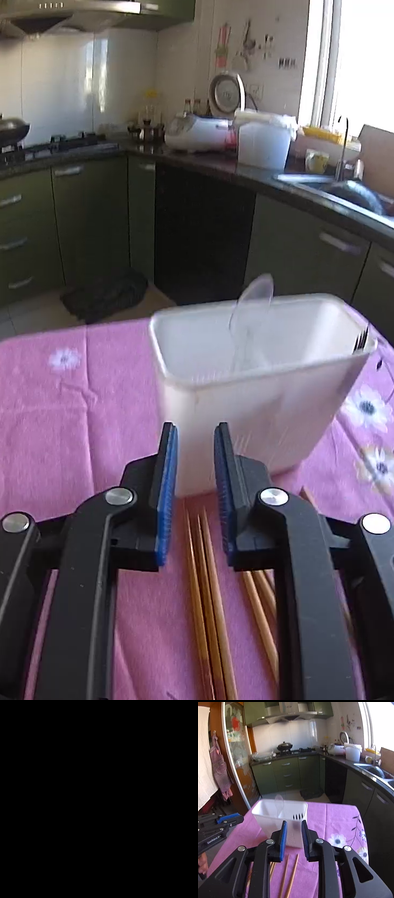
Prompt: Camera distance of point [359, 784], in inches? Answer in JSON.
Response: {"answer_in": 25.8}

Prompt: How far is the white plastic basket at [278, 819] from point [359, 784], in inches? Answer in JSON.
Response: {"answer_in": 30.0}

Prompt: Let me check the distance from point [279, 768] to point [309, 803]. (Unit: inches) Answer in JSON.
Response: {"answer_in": 52.3}

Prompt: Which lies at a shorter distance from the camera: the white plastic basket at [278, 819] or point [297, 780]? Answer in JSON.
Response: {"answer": "white plastic basket at [278, 819]"}

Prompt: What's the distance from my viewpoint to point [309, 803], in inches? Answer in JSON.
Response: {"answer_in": 19.1}

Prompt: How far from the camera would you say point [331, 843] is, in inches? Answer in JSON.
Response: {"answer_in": 11.2}

